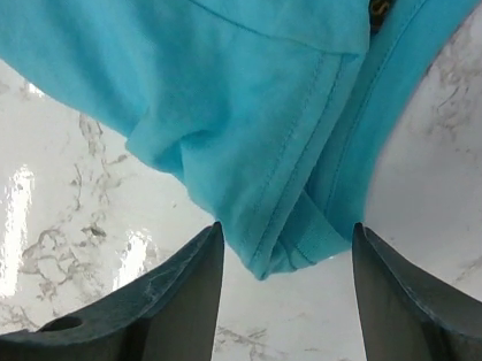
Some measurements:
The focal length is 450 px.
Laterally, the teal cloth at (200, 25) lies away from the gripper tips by 2.8 cm left.
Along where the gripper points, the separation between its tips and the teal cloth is 5.1 cm.
